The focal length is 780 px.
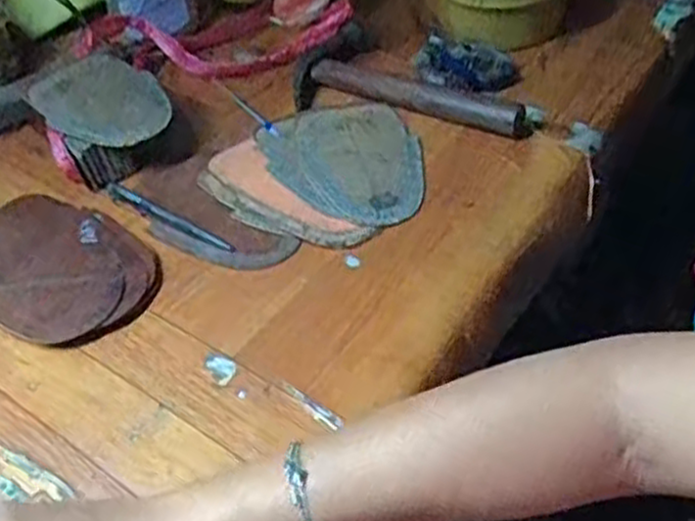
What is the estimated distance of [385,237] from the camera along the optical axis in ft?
1.809

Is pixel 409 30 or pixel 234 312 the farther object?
pixel 409 30

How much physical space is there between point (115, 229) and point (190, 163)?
9.2 centimetres

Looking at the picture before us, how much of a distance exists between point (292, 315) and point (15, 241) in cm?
22.4

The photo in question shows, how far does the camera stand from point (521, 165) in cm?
59.5

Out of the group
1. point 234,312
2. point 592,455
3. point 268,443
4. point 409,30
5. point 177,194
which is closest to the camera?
point 592,455

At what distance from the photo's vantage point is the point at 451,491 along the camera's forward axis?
35.8 cm

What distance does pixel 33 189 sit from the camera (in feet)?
2.091

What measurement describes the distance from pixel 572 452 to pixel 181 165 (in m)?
0.404

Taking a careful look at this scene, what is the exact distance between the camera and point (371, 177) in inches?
23.35

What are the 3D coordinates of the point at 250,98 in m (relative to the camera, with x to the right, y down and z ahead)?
(-0.088, -0.146, 0.702)

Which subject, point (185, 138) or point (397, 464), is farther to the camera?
point (185, 138)

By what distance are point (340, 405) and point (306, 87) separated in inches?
13.35

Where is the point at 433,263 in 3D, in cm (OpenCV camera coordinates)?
(5.9, 0.2, 53.4)

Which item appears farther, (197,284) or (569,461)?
(197,284)

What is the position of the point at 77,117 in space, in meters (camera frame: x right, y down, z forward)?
(-0.220, -0.117, 0.637)

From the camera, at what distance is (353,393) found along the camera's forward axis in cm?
46.0

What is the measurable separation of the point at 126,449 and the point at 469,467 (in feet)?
0.665

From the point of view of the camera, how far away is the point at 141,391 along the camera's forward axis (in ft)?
1.560

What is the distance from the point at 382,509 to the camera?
1.171ft

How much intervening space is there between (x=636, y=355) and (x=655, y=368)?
1.6 centimetres

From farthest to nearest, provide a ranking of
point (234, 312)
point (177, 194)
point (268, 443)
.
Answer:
point (177, 194), point (234, 312), point (268, 443)

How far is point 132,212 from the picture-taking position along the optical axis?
599 mm
